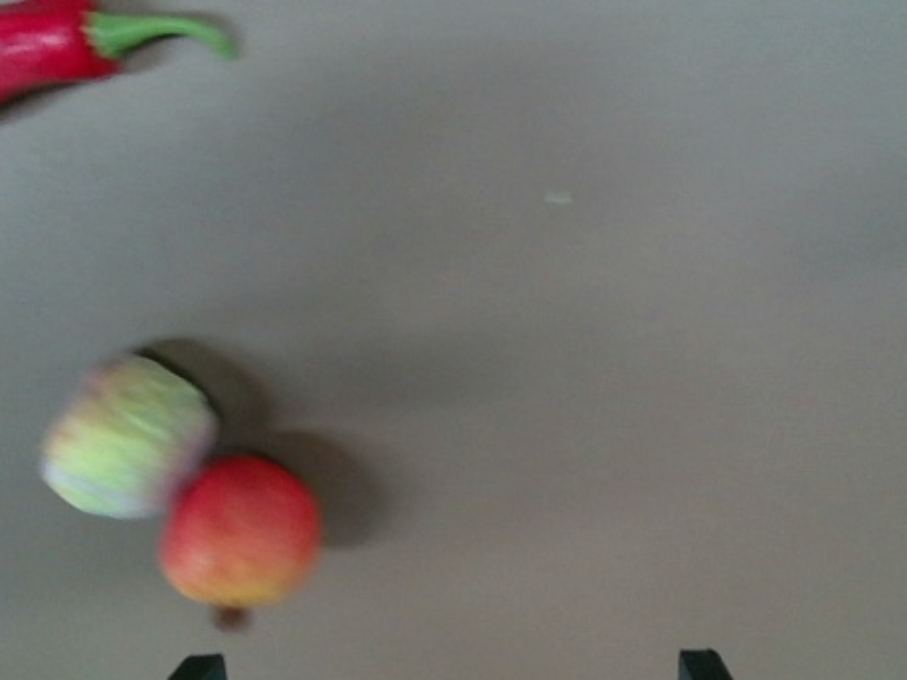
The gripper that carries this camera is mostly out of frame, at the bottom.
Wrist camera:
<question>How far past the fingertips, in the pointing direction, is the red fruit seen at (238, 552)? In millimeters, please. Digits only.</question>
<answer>195</answer>
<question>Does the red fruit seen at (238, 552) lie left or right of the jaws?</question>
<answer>left</answer>
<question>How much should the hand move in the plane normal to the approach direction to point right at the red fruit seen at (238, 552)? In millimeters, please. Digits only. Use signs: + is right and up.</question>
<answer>-113, -40</answer>
